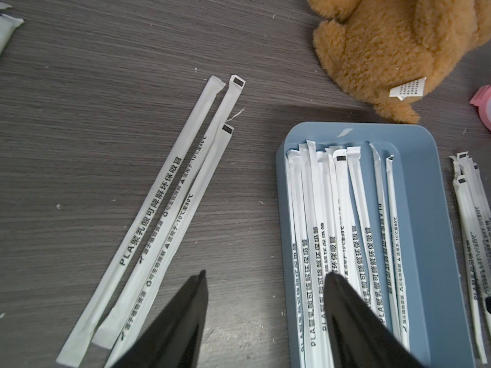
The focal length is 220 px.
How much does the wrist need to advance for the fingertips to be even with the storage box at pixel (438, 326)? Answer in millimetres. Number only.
72
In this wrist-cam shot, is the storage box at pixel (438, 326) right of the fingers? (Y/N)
Y
